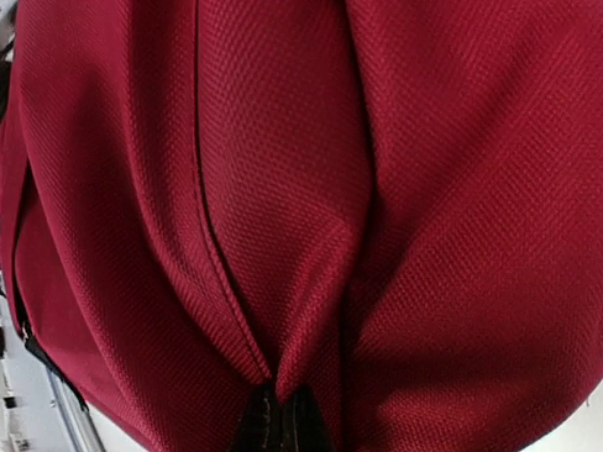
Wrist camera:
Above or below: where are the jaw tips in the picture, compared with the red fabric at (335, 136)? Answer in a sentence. The jaw tips appear below the red fabric at (335, 136) in the picture.
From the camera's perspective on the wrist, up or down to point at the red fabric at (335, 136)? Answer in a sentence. Move up in the image.
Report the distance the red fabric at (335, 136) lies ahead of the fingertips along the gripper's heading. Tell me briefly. Approximately 0.9 inches.
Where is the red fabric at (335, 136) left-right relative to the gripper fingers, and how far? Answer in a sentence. I'd say 0.3 inches to the right.
